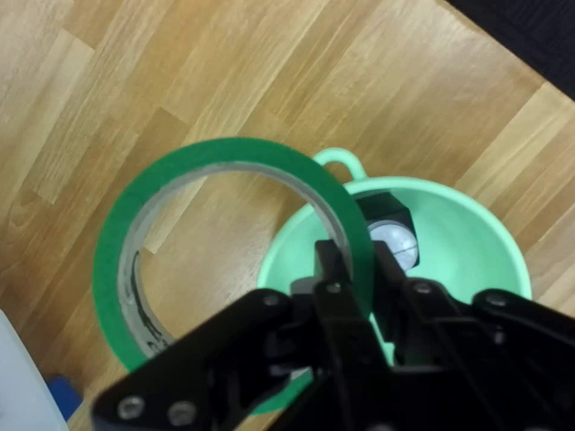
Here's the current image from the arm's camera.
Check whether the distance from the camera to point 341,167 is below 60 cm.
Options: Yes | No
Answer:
Yes
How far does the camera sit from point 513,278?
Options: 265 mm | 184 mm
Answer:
265 mm
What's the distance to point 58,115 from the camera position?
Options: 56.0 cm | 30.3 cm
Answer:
30.3 cm
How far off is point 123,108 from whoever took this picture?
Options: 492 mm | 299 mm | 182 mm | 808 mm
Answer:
299 mm
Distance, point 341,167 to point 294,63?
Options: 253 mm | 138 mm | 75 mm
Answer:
75 mm
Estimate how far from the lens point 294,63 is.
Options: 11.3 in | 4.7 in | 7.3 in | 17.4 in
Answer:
11.3 in
